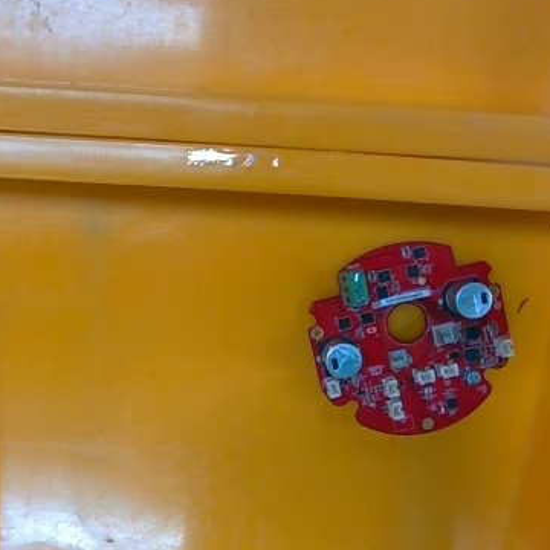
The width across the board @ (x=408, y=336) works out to 91 mm.
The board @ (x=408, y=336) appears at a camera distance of 284 mm.
